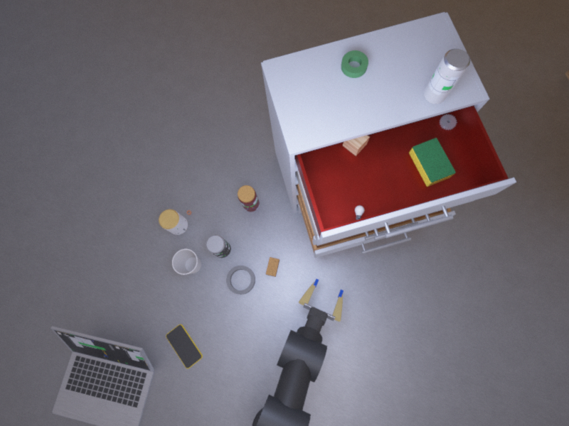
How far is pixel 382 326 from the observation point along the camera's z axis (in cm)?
126.2

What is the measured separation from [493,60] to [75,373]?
6.601 feet

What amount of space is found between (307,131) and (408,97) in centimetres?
25.8

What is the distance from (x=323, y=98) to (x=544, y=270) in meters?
1.045

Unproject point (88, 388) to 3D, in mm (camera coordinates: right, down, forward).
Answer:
(-674, 603, 1241)

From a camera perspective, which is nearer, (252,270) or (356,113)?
(356,113)

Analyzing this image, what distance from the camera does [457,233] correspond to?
133.2cm

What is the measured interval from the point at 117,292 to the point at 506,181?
1.285m

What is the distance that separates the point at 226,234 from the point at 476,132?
0.887 meters

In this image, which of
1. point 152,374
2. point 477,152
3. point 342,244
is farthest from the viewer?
point 152,374

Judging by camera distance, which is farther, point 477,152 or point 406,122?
point 477,152

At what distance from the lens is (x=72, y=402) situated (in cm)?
123.2

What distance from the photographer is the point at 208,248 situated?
123.4 centimetres

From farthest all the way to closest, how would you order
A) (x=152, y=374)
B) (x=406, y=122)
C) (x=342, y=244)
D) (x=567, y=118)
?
(x=567, y=118) > (x=152, y=374) > (x=342, y=244) > (x=406, y=122)

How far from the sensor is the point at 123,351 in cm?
115.3

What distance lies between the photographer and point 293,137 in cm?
85.5

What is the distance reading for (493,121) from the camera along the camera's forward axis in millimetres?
1437

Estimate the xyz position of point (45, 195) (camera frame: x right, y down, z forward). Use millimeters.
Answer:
(-952, -70, 1440)

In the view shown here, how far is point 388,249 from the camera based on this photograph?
1328 millimetres

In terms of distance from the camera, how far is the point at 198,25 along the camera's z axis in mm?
1614

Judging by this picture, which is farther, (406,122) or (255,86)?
(255,86)

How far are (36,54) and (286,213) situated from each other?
1.342 m

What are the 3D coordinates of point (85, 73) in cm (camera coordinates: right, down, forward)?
(-86.8, -61.0, 157.6)
